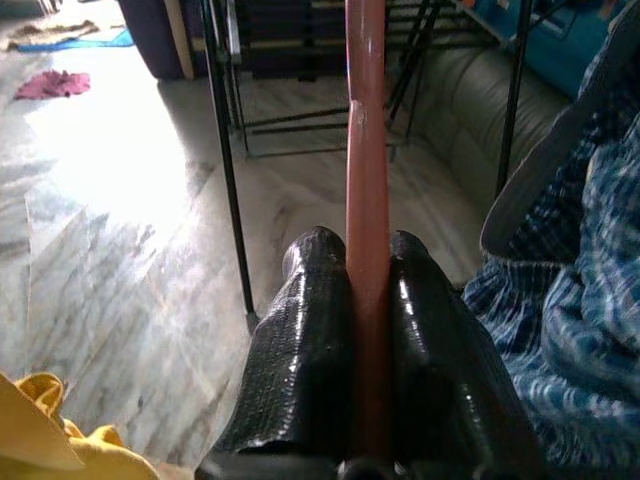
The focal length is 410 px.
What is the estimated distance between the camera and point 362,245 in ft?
0.241

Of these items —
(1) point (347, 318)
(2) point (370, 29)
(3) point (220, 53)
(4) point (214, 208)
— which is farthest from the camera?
(4) point (214, 208)

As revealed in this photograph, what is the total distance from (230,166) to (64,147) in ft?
3.057

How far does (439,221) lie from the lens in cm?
109.1

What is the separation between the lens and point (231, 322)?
2.846ft

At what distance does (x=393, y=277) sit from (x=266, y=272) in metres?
0.901

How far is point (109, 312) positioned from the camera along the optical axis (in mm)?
878

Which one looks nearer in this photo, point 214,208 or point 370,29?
point 370,29

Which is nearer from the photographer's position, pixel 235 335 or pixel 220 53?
pixel 220 53

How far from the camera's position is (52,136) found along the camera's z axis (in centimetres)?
134.8

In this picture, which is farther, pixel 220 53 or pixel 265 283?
pixel 265 283

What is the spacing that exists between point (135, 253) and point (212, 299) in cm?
25.2

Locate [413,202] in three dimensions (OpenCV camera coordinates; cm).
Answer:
(26.1, -9.6, 114.3)

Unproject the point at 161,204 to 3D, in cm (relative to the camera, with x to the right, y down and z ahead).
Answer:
(-44.0, -8.9, 112.1)

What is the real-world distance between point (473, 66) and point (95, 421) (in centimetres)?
106.3

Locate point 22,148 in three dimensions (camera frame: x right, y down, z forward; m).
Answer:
(-0.957, -0.283, 1.300)

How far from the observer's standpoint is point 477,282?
1.242 feet

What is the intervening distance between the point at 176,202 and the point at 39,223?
35.0cm

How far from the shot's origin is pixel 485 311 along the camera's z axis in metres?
0.356

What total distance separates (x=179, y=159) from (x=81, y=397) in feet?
2.454

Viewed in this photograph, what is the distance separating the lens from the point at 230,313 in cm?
88.3

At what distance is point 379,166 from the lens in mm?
80

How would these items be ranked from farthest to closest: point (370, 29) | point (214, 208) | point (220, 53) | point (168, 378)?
point (214, 208), point (168, 378), point (220, 53), point (370, 29)
